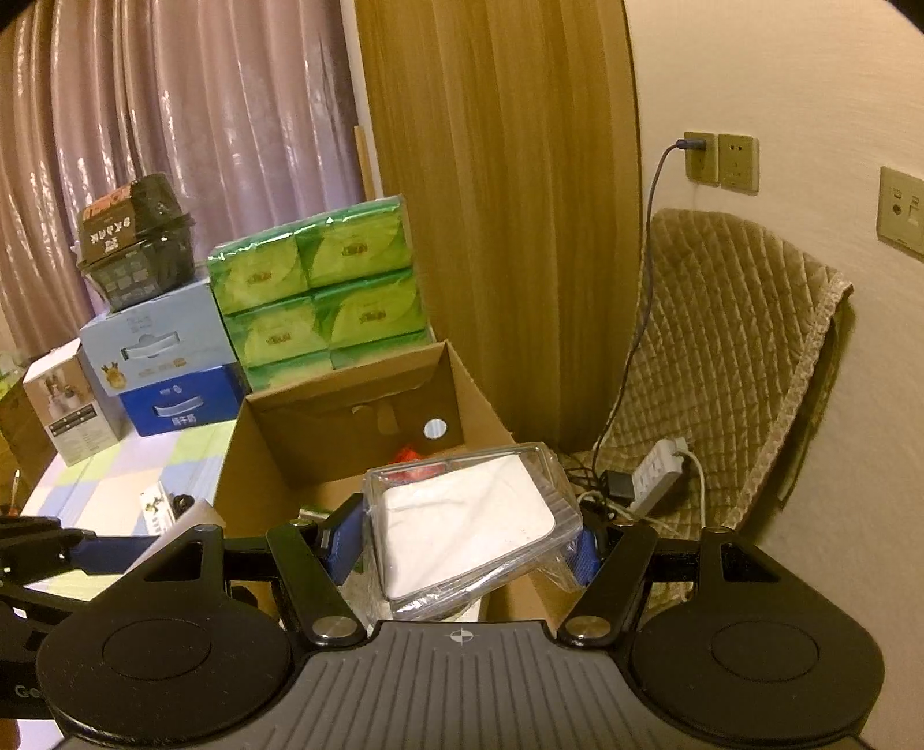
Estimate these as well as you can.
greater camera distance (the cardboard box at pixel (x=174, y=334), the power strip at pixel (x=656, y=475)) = power strip
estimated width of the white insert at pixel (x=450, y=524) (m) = 0.048
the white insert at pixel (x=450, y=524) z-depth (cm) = 12.2
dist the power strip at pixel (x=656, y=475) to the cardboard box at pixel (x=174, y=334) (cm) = 78.6
